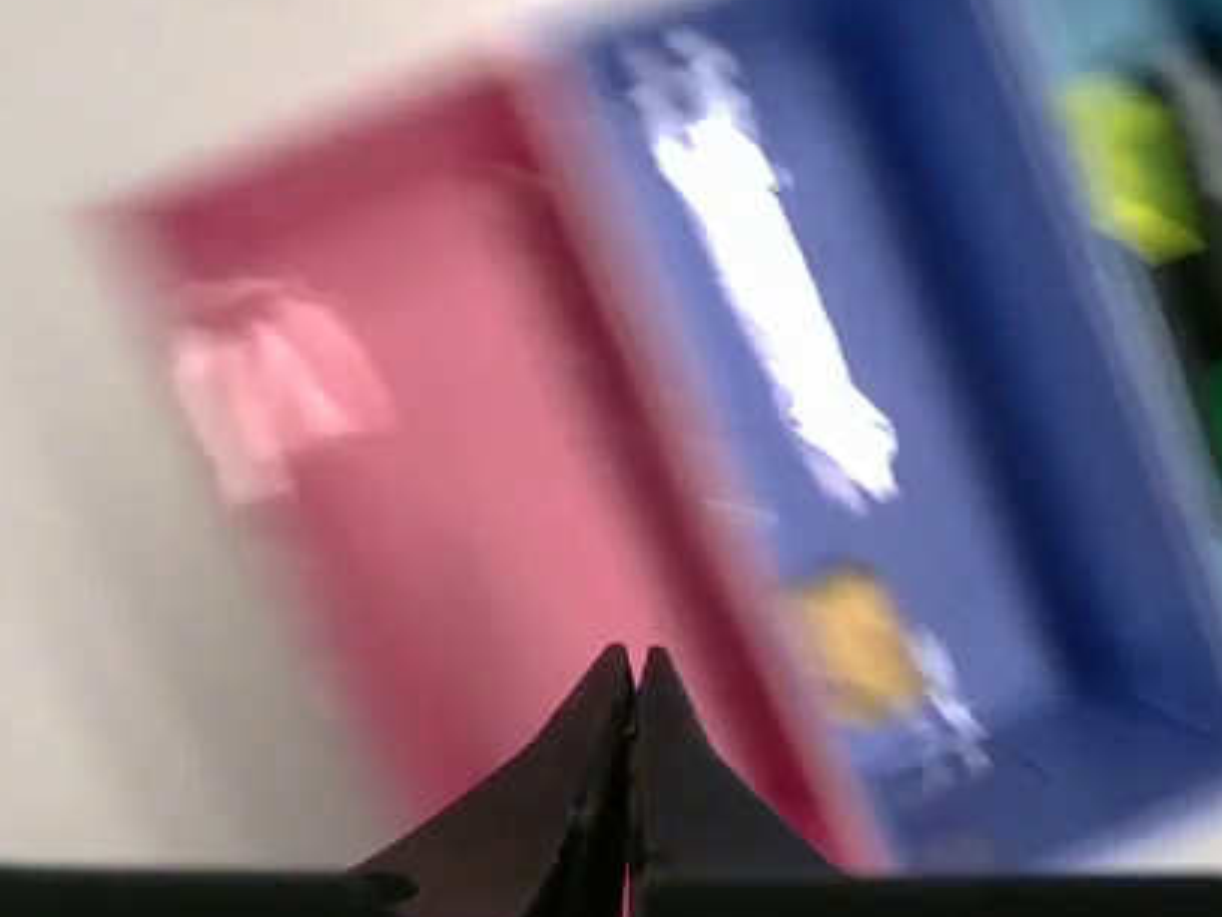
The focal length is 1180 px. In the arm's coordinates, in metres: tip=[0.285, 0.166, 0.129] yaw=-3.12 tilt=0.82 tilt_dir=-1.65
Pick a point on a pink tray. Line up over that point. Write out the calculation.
Pink tray: at (414, 385)
Where the gripper would land: (602, 577)
Offset right in the picture ≈ -0.042 m
Offset up in the picture ≈ 0.043 m
Picture right, in the arm's axes = (cos(yaw), sin(yaw)) = (cos(-3.12), sin(-3.12)) = (-1.000, -0.022)
Picture up, in the arm's axes = (-sin(yaw), cos(yaw)) = (0.022, -1.000)
Move = offset right × picture right + offset up × picture up = -0.042 × (-1.000, -0.022) + 0.043 × (0.022, -1.000) = (0.043, -0.042) m
Goal = tip + move = (0.285, 0.166) + (0.043, -0.042) = (0.328, 0.124) m
Distance to move = √(0.043² + (-0.042)²) = 0.060 m
Lined up before moving (within 0.02 m)? 0.060 ≥ 0.02, so no
